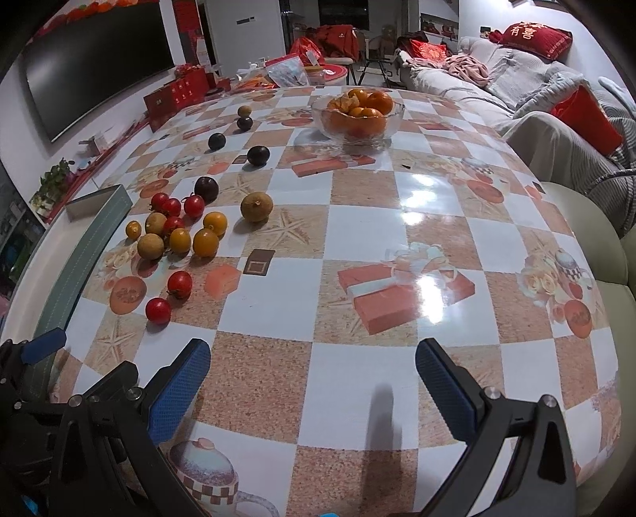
Is the tan round fruit at <257, 205> less wide than 5 cm? True or false?
Answer: true
Which way must the orange fruit at <215, 221> move to be centred horizontally in the photo, right or left?
Answer: right
the move from the tan round fruit at <257, 205> to the small red tomato at <179, 282> in camera left/right, up/down, forward/back?
Answer: left by 5.2 cm; down by 6.2 cm; back by 3.1 cm
